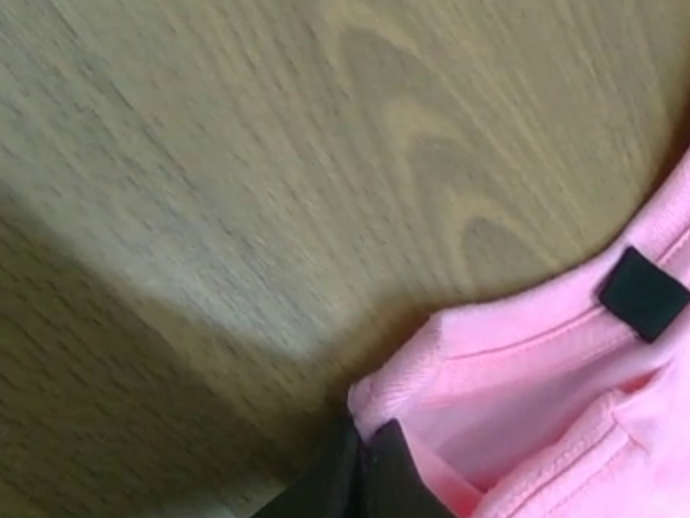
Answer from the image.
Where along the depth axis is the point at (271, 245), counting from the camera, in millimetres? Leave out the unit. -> 132
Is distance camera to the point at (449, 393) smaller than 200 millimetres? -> yes
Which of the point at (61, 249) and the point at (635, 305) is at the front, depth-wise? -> point at (61, 249)
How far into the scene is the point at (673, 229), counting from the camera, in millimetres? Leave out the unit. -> 183
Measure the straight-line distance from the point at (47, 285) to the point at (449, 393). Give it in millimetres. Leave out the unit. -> 80
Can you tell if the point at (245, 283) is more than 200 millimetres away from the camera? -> no
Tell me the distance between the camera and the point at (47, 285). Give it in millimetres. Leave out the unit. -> 114
